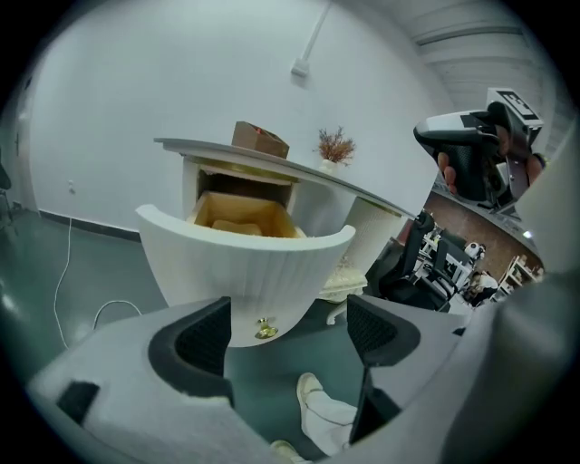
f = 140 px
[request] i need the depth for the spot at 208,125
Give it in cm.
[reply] 57.5 cm.
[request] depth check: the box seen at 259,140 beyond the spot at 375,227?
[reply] No.
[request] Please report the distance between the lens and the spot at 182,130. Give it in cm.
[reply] 54.0 cm.
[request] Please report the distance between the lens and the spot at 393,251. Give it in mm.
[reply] 1413 mm.
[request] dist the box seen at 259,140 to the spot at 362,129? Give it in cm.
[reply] 80.4 cm.
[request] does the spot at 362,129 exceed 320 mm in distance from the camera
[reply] Yes.
